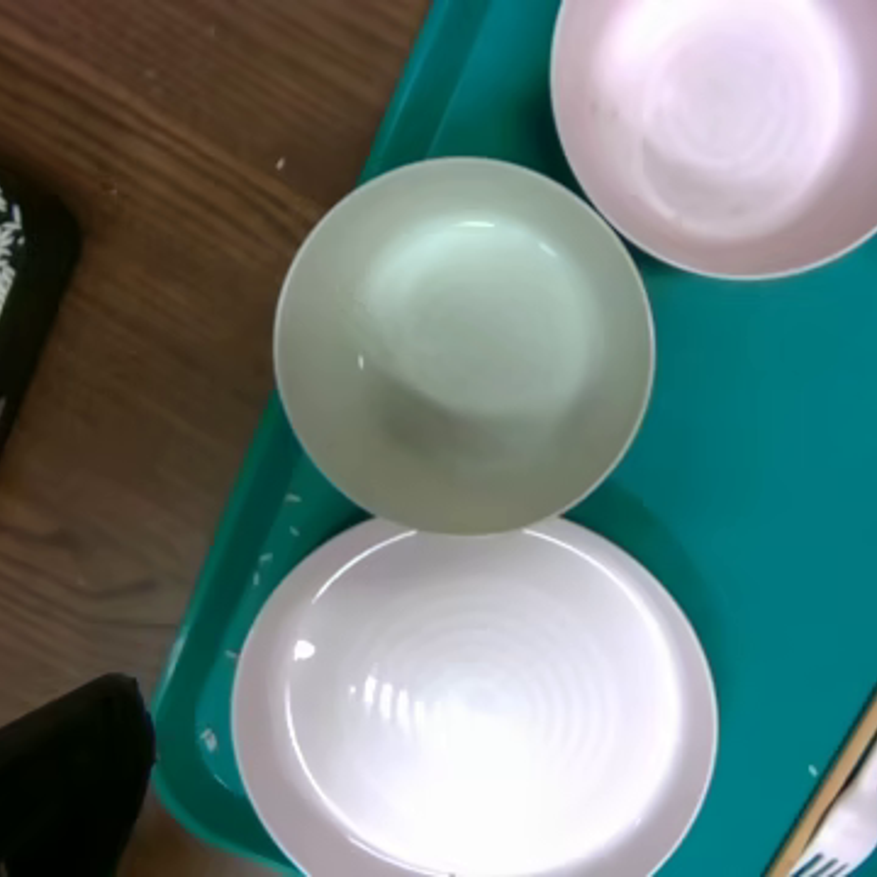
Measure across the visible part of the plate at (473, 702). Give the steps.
Physical span ≈ 18.3 cm
Edge pixels: (232, 697), (714, 697)
Apparent span = 714 - 232 = 482 px
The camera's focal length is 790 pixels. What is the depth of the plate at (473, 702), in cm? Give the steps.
Depth = focal length × physical span / apparent span = 790 × 18.3 / 482 = 30.0 cm
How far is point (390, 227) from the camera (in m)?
0.261
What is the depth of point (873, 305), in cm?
28.9
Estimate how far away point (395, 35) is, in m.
0.274
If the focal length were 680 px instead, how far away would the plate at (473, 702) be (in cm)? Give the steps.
Depth = focal length × physical span / apparent span = 680 × 18.3 / 482 = 25.8 cm
